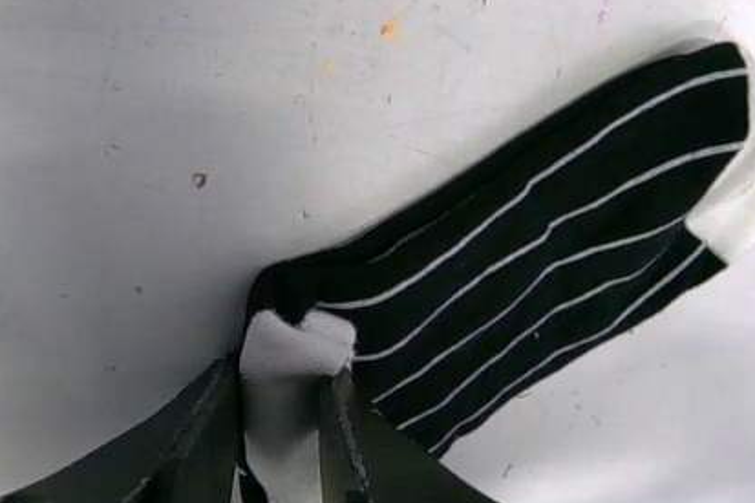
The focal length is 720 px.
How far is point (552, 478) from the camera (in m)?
0.267
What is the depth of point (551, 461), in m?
0.259
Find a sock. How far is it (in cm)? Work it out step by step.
Pixel: (624, 200)
Opposite edges: (239, 480), (746, 60)
Span in the image = sqrt((746 - 239)**2 + (480 - 60)**2) = 658 px
Physical span ~ 15.5 cm
Depth = focal length * physical span / span in the image = 720 * 15.5 / 658 = 17.0 cm
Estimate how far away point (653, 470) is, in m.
0.319
